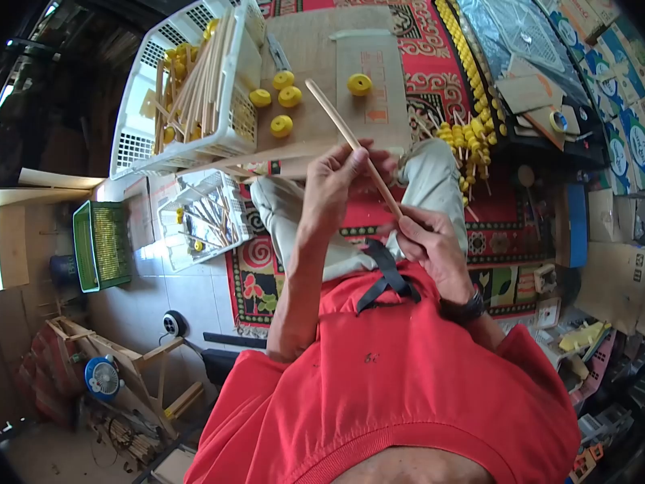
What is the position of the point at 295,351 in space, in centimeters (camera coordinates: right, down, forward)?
(-4.0, 15.6, 32.9)

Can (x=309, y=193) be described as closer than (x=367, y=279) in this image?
Yes

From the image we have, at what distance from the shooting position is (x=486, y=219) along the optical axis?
35.88 inches

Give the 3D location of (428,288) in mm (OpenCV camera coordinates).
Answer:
(191, 84, 415)

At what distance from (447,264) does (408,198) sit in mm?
308

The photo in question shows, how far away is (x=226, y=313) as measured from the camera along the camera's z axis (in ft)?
3.98

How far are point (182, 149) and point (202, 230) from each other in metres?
0.88

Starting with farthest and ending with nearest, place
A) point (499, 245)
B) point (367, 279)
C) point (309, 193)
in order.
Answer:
1. point (499, 245)
2. point (367, 279)
3. point (309, 193)

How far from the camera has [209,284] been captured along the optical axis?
49.09 inches

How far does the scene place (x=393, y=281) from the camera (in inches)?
16.80

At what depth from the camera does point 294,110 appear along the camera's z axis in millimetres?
462

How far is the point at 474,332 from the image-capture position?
0.29 m

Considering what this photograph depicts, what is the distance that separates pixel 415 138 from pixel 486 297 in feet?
2.57

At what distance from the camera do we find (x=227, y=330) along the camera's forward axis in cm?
121.9

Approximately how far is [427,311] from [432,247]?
0.277ft

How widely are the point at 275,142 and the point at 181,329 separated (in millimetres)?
1333

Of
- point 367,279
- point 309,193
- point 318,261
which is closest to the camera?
point 309,193

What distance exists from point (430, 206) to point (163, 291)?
1.58 metres

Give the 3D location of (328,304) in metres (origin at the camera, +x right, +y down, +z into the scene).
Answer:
(0.012, 0.122, 0.472)

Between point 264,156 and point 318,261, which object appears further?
point 264,156

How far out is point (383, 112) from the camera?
1.416ft

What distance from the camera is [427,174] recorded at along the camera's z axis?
0.54 metres

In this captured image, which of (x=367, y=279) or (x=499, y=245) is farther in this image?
(x=499, y=245)
